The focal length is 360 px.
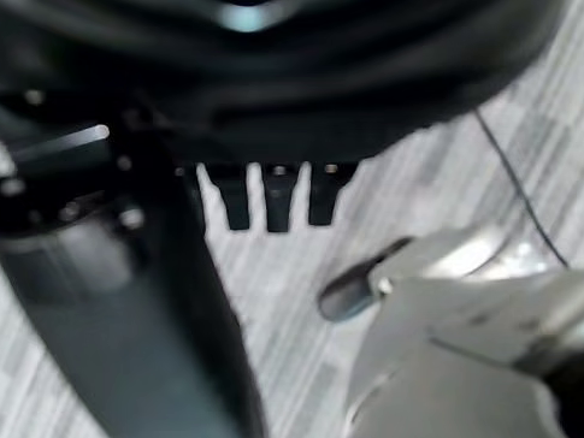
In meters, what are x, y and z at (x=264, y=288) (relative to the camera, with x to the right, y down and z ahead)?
(-0.047, 0.117, 0.602)

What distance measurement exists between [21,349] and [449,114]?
32.23 inches

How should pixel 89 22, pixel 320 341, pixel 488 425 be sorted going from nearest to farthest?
pixel 89 22 → pixel 488 425 → pixel 320 341

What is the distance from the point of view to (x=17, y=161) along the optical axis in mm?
52

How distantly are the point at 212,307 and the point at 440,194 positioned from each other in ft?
1.937

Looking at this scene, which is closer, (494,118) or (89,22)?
(89,22)

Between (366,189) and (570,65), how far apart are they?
1.172 feet

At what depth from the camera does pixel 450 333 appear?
0.144 metres

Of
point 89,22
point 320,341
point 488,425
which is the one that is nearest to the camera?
point 89,22

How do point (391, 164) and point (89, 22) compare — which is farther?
point (391, 164)

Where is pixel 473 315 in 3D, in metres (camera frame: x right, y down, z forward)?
(0.072, 0.039, 0.148)

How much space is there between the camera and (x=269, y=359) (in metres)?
0.594

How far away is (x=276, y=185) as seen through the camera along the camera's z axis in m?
0.139

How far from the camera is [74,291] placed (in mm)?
52

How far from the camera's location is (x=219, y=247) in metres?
0.609

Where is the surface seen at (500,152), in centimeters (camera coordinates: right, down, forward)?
(32.2, -10.2, 60.0)

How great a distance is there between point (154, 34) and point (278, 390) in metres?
0.629

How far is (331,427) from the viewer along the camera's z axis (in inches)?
23.00

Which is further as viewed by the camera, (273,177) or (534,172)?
(534,172)

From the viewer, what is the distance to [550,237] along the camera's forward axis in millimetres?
599

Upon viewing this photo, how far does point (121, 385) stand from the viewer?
0.059m

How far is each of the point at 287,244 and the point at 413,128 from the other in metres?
0.539
